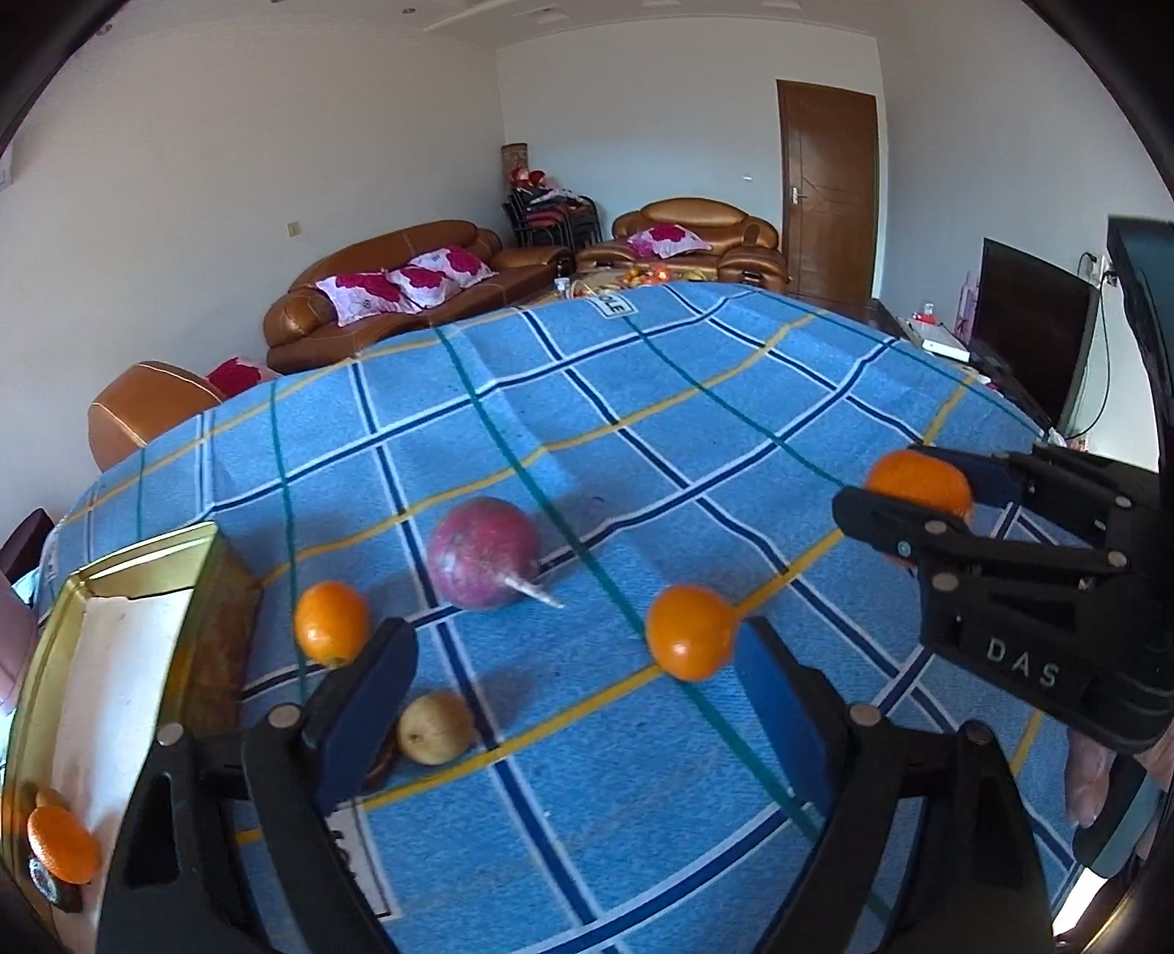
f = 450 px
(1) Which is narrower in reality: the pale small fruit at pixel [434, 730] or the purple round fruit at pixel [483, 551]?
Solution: The pale small fruit.
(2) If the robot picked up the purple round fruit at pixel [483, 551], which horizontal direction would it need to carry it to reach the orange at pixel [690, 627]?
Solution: Right.
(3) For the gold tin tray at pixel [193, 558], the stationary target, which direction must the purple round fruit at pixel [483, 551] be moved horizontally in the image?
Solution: Left.
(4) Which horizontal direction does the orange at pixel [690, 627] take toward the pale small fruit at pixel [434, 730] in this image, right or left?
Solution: Left.
